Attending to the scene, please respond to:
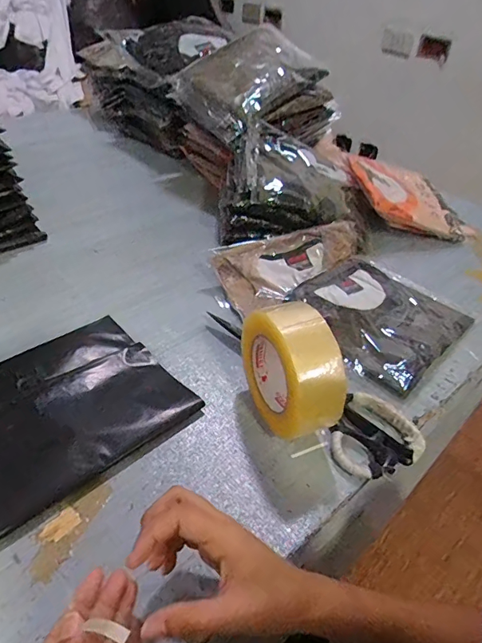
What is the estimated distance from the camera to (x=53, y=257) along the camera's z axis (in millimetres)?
701

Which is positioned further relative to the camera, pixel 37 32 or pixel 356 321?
pixel 37 32

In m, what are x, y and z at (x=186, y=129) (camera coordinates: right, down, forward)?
(-0.117, -0.410, 0.951)

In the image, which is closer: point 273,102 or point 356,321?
point 356,321

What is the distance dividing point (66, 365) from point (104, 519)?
7.22 inches

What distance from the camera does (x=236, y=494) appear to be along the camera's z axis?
1.357ft

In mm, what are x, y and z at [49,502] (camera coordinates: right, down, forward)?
(-169, 159, 391)

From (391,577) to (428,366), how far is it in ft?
2.40

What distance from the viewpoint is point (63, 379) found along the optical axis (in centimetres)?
47.8

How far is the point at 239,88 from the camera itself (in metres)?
0.82

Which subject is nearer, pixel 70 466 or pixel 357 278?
pixel 70 466

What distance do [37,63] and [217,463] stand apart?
2.04 meters

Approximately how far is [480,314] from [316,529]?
1.369 ft

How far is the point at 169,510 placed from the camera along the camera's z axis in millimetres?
300

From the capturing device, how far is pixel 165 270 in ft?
2.29

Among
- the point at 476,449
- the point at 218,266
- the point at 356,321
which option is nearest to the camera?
the point at 356,321

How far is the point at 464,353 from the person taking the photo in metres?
0.57

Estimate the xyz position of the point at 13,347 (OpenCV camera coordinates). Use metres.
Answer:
(-0.268, 0.030, 0.523)

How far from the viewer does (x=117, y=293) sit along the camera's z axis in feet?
2.08

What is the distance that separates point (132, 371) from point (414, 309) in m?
0.39

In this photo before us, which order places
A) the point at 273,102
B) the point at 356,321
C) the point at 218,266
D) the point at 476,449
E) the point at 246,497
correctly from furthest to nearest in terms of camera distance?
1. the point at 476,449
2. the point at 273,102
3. the point at 218,266
4. the point at 356,321
5. the point at 246,497

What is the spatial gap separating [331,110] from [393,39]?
3.779 feet

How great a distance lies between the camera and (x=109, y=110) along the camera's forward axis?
116.7 cm
